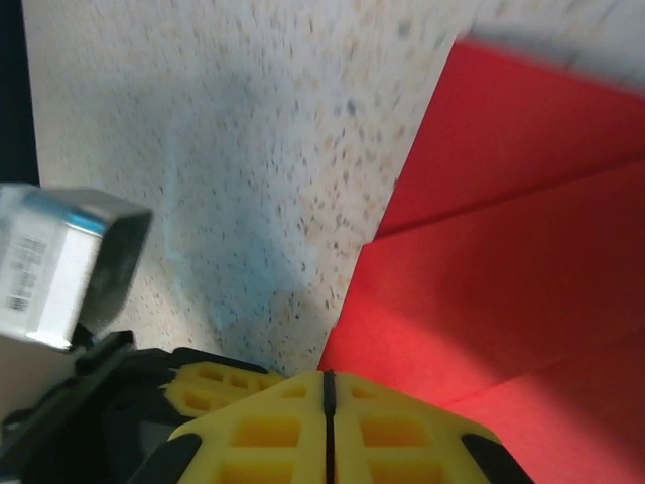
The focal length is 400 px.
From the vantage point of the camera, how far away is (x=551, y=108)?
8.3 cm

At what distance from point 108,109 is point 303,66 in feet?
0.714

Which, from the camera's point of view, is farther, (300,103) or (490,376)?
(300,103)

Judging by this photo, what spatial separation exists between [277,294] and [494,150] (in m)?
0.105

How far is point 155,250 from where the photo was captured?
258mm

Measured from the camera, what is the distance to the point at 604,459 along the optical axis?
8.5cm

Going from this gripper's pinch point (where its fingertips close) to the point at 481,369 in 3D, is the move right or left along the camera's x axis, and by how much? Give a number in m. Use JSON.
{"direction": "right", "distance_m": 0.040}

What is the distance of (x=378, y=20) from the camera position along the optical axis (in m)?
0.114

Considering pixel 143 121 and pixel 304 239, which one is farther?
pixel 143 121

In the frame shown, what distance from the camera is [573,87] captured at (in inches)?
3.11

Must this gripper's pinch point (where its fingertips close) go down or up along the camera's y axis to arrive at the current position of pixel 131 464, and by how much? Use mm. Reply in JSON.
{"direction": "down", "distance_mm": 31}

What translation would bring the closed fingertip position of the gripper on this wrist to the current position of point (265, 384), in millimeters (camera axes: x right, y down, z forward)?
(-25, 21, 64)

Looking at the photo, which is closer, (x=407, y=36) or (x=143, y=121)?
(x=407, y=36)

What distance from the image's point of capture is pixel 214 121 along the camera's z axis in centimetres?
18.5

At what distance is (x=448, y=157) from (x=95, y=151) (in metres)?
0.320

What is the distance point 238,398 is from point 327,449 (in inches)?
3.39

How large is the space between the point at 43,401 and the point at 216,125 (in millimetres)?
128

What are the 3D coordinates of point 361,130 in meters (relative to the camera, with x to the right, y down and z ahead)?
(0.012, -0.036, 0.124)

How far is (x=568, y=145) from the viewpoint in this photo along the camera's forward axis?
0.266 feet

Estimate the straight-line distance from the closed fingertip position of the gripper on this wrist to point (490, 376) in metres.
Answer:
0.042

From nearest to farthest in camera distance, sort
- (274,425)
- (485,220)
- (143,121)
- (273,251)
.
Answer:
(274,425)
(485,220)
(273,251)
(143,121)

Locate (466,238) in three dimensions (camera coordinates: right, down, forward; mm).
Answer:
(36, -2, 101)

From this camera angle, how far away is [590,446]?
87mm

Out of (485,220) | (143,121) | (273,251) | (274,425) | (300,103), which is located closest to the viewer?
(274,425)

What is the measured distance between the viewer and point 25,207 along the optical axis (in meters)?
0.105

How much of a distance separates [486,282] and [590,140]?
0.039 metres

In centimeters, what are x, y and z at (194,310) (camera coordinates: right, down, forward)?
(-7.5, 3.7, 22.8)
